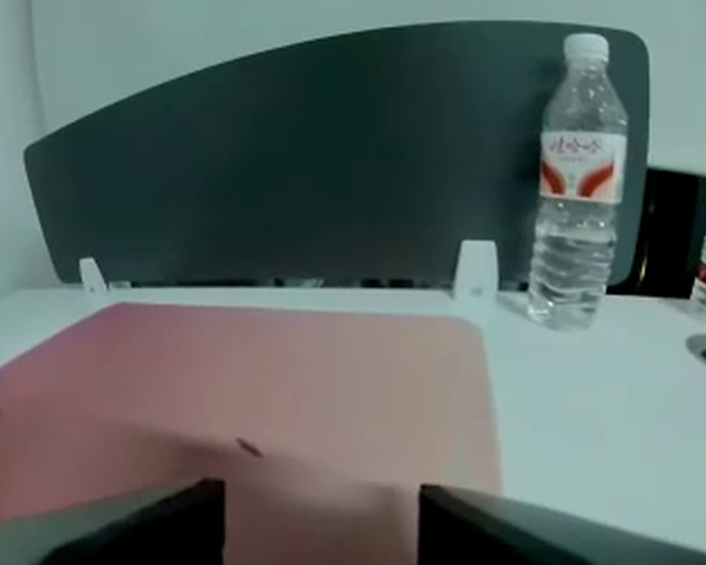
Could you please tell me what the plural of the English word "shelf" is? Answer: Shelves
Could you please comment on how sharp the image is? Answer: The image looks soft and slightly blurry, with little fine detail.
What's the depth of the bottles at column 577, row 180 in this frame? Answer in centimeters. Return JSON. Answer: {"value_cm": 22.1}
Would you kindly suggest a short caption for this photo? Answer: Desk with a divider panel
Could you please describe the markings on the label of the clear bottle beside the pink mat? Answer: The label is white with reddish writing and two curved red-orange shapes.
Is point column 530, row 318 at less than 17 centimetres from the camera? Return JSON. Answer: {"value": false}
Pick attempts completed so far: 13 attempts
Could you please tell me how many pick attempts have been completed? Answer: 13 attempts
